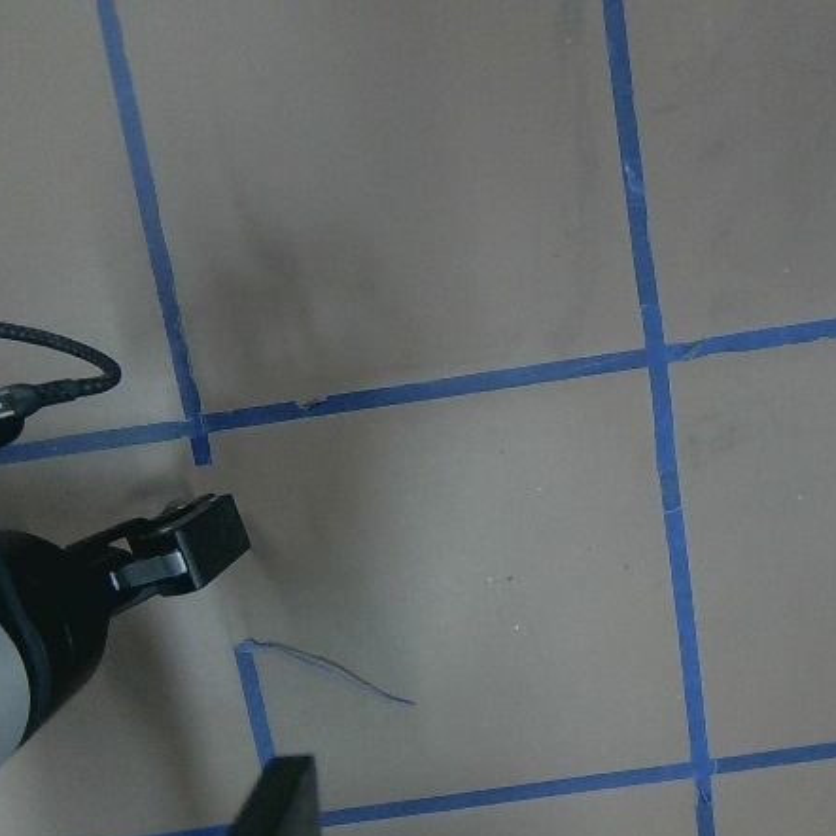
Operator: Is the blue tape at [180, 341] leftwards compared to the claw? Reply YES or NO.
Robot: YES.
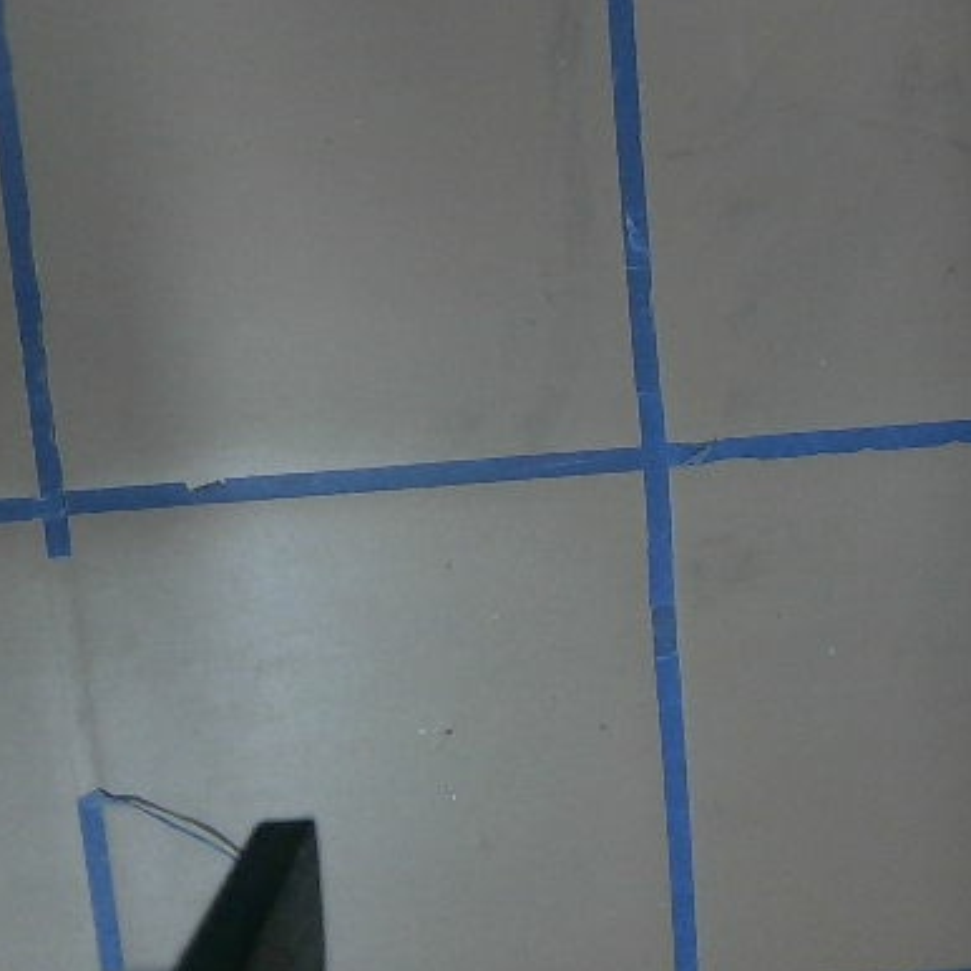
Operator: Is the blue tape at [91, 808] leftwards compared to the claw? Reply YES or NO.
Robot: YES.
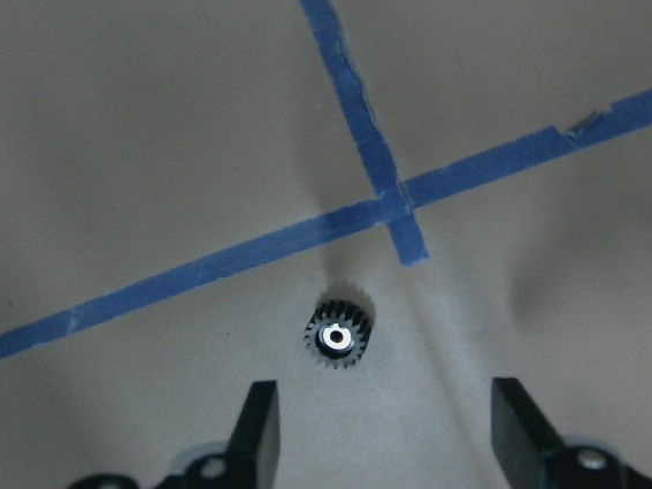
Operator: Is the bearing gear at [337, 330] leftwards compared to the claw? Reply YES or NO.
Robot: YES.
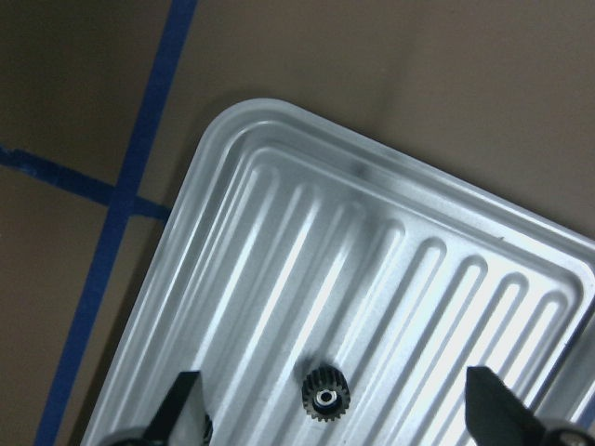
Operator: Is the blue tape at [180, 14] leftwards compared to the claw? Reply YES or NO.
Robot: YES.
